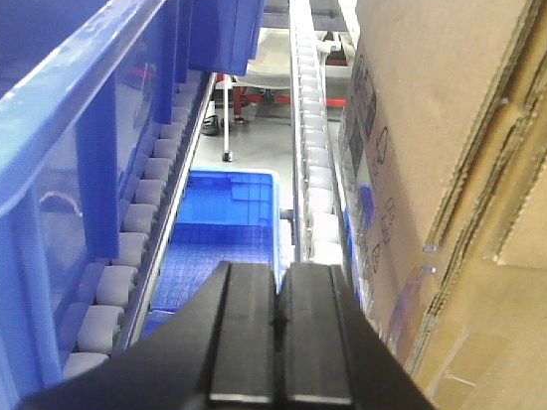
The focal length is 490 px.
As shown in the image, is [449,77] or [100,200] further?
[100,200]

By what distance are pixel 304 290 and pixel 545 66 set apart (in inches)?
4.24

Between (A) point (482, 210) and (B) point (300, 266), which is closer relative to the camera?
(B) point (300, 266)

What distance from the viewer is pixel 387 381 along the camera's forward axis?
74mm

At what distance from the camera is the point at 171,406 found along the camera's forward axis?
0.061 meters

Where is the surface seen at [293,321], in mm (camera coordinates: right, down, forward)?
(4, 21, 89)

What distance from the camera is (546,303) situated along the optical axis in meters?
0.192

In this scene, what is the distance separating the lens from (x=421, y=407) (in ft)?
0.225

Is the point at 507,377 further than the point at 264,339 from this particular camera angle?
Yes

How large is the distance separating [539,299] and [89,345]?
0.252 m

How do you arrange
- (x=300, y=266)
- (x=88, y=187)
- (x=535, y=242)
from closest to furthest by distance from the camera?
(x=300, y=266)
(x=535, y=242)
(x=88, y=187)

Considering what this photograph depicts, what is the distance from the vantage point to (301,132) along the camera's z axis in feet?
1.782

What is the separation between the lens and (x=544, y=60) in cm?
14.9

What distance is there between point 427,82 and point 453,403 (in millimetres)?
150

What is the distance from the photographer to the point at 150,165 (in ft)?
1.512

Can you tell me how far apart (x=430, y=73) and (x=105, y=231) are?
8.32 inches

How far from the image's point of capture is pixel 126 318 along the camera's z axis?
0.336 metres

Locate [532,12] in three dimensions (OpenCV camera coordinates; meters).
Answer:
(0.078, -0.058, 0.147)

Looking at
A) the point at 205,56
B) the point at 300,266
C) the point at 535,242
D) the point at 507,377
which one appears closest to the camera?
the point at 300,266

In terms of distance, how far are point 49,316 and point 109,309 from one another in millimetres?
118

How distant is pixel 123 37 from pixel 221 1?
35.5 centimetres

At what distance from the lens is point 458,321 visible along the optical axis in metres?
0.201

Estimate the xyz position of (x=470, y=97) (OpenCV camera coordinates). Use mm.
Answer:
(71, -39, 178)
